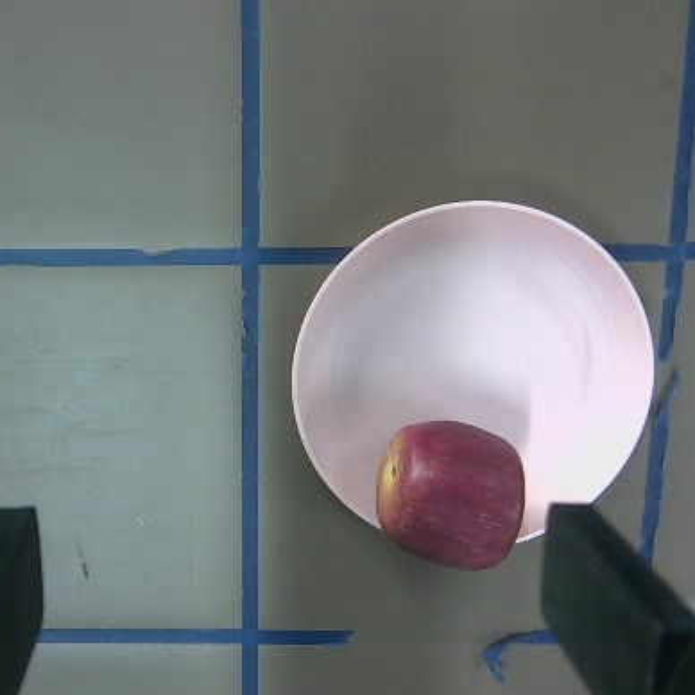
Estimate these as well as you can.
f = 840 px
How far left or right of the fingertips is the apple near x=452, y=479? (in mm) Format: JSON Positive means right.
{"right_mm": 95}
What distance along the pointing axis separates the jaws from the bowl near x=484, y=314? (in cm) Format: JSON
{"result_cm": 32.1}
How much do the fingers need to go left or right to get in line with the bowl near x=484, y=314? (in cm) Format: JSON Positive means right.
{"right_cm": 12.6}
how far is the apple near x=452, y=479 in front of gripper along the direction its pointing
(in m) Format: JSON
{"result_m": 0.250}
